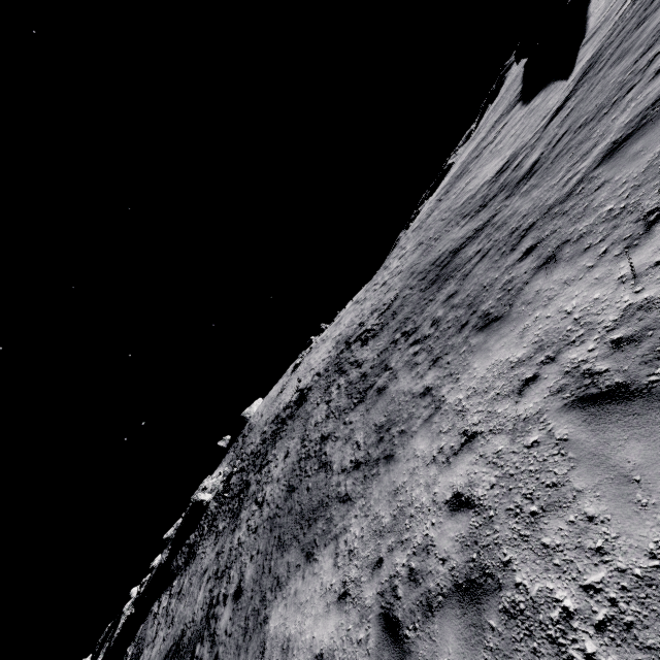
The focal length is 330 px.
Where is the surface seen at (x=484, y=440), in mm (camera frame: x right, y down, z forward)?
(2323, 1671, 4973)

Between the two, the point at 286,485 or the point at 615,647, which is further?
the point at 286,485

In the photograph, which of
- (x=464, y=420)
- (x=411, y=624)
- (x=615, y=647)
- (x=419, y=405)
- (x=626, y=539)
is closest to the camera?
(x=615, y=647)

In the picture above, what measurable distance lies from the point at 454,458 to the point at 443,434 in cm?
90

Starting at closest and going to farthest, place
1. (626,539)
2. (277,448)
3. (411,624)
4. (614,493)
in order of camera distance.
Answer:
(626,539)
(614,493)
(411,624)
(277,448)

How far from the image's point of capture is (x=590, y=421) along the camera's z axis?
3.45 m

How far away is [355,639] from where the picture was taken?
5.23 meters

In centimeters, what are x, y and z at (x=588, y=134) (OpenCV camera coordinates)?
(650, -492, 830)

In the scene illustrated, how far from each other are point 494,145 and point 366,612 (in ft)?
84.9

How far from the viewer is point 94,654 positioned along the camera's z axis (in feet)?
161

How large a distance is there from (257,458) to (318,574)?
26.0m

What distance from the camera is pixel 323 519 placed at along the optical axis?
1038 cm

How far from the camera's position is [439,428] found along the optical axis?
22.1ft

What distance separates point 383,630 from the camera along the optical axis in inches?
185

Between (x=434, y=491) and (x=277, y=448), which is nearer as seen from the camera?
(x=434, y=491)

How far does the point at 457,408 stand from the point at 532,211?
5.89 meters

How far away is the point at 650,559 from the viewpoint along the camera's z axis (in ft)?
7.72

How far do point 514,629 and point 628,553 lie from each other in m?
1.25

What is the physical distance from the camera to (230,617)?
12.9m

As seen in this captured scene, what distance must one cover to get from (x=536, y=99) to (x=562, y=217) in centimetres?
1635

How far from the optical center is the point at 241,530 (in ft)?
65.8

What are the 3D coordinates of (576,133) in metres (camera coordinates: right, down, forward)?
(6.89, -5.48, 9.20)

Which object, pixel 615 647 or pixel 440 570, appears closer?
pixel 615 647
